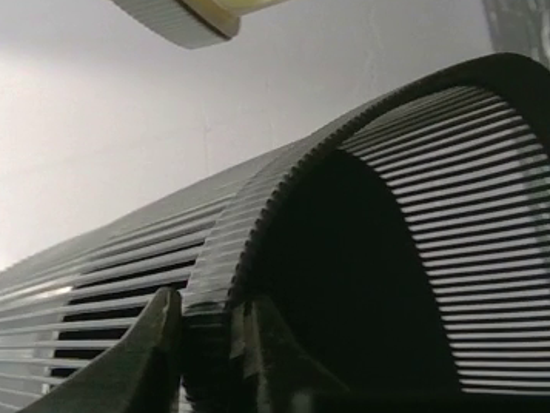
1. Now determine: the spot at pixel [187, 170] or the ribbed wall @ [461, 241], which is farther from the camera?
The spot at pixel [187, 170] is the more distant one.
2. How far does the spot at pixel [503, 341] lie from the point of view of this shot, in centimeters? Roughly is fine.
About 25 centimeters.
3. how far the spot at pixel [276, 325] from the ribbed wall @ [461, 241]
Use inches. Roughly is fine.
6 inches
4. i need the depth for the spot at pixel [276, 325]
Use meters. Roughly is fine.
0.12 meters.
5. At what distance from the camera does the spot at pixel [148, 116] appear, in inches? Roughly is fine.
Depth: 32 inches.
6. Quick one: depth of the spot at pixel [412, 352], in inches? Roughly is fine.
Somewhere near 10 inches.
